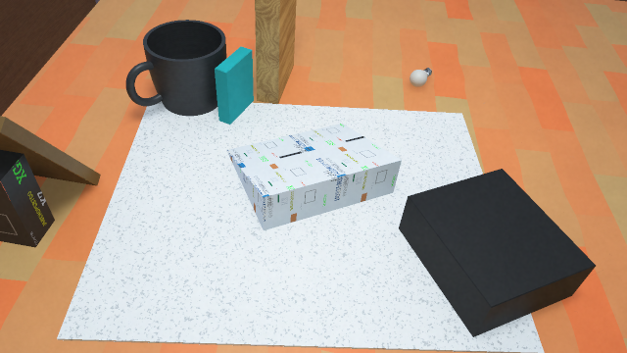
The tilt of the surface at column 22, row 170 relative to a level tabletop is 90°.
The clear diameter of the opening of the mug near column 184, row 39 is 9 cm.
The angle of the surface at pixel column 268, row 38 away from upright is 0°.
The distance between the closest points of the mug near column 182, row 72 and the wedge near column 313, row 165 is 7 cm.
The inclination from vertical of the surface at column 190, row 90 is 5°.
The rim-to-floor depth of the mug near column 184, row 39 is 8 cm.
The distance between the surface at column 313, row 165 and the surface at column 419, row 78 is 26 cm.
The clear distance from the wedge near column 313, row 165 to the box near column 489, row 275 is 5 cm.
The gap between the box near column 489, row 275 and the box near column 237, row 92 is 25 cm.
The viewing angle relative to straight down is 45°.
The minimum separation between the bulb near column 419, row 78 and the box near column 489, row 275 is 22 cm.
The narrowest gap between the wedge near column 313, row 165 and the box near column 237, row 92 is 4 cm.
